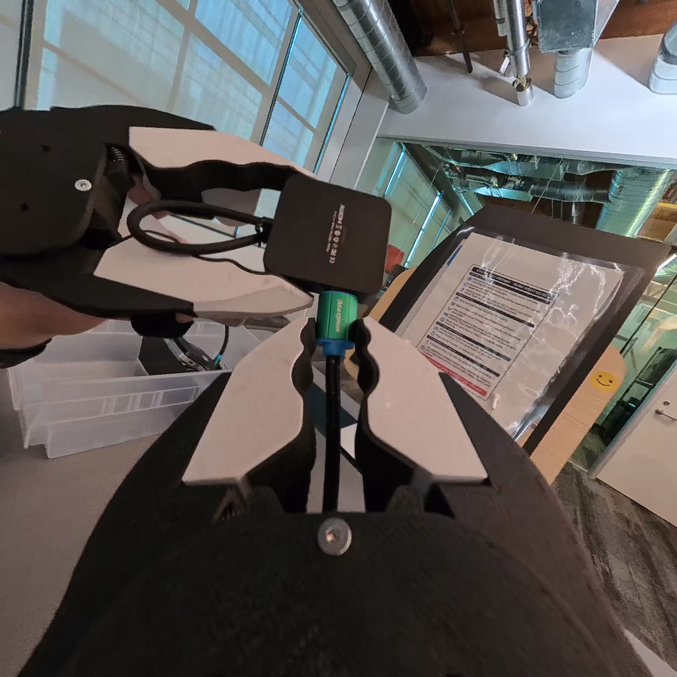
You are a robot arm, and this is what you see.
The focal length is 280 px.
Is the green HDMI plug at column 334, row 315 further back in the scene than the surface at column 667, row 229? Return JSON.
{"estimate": false}
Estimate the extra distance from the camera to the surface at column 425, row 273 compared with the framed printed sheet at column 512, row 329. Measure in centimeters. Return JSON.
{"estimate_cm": 9.6}
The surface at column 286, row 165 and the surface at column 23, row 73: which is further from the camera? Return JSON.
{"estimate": "surface at column 23, row 73"}
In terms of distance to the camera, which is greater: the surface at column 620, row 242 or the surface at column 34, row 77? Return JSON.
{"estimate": "surface at column 34, row 77"}
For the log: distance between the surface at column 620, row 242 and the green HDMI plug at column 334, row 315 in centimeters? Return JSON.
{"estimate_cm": 56.3}
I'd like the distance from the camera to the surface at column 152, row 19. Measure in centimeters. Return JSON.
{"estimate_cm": 194.4}
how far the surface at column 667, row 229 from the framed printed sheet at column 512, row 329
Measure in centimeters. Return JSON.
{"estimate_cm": 540.1}
